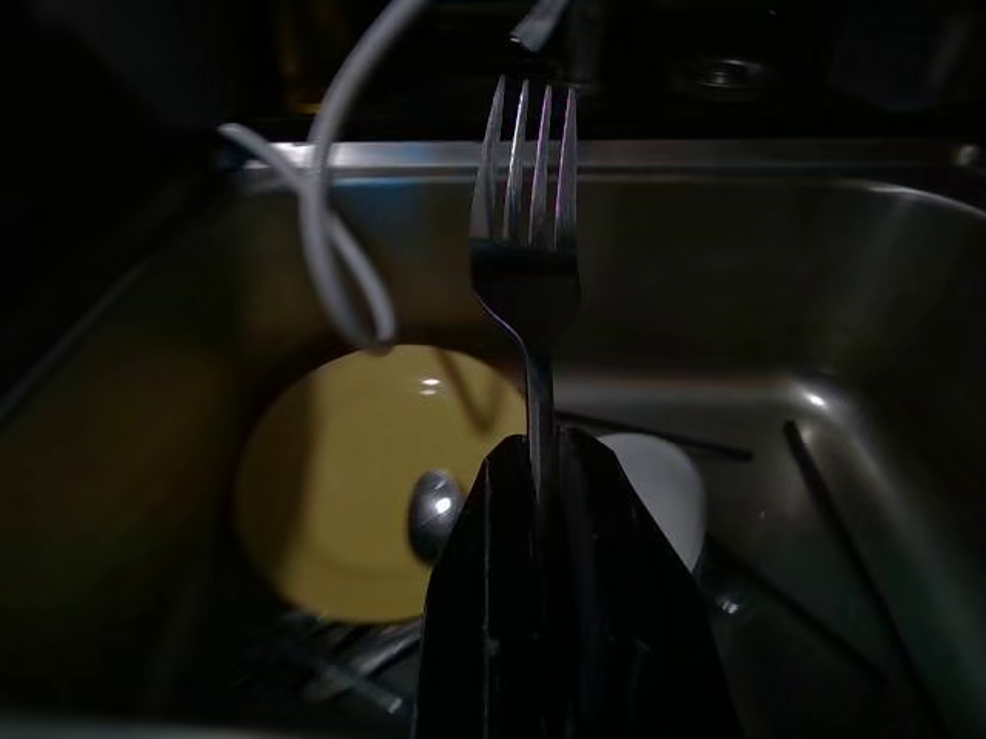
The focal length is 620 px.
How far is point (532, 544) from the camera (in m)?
0.07
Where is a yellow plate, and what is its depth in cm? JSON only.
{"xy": [362, 468], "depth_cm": 43.3}
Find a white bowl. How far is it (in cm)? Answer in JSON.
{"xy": [663, 484], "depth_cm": 33.9}
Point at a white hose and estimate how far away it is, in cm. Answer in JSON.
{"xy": [315, 210], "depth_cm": 30.8}
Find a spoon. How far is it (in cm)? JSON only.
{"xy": [432, 507], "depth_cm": 40.4}
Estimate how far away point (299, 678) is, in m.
0.34
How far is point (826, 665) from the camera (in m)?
0.34
